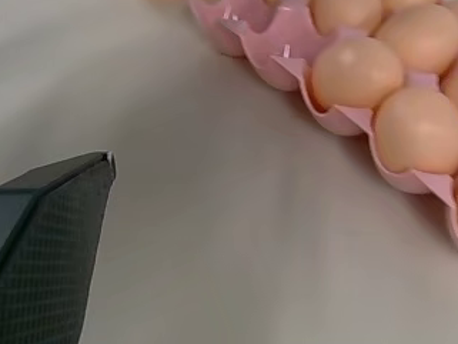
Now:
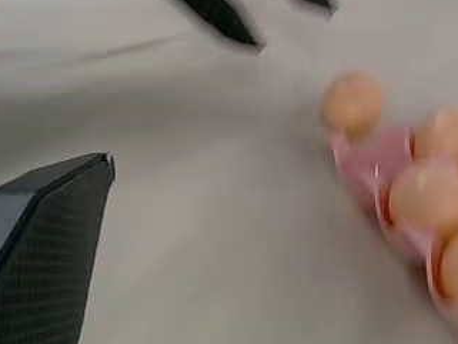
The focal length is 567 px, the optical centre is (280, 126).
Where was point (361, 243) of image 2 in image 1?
[239, 86]
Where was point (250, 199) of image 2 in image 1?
[129, 69]
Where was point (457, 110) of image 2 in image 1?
out of view
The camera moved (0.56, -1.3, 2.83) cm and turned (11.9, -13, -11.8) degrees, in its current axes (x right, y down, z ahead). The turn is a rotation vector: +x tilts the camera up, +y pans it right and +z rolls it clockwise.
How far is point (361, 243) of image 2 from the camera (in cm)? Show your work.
In image 1: (239, 86)
Lens distortion: small
With the camera's turn undone = (239, 86) rotated by (-11.9, 13, 11.8) degrees = (365, 210)
Shift in y = 210 − 243 = -33 px
Pixels from centre = 210 − 126 = 84 px
Depth = (focal length × move down − pixels from centre × move ahead) / shift = (567 × (-1.3) − 84 × 2.83) / (-33) = (-737.1 − 237.72) / (-33) = -974.82 / (-33) = 29.5 cm
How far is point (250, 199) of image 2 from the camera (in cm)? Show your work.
In image 1: (129, 69)
Lens distortion: small
With the camera's turn undone = (129, 69) rotated by (-11.9, 13, 11.8) degrees = (263, 171)
Shift in y = 171 − 199 = -28 px
Pixels from centre = 171 − 126 = 45 px
Depth = (focal length × move down − pixels from centre × move ahead) / shift = (567 × (-1.3) − 45 × 2.83) / (-28) = (-737.1 − 127.35) / (-28) = -864.45 / (-28) = 30.9 cm
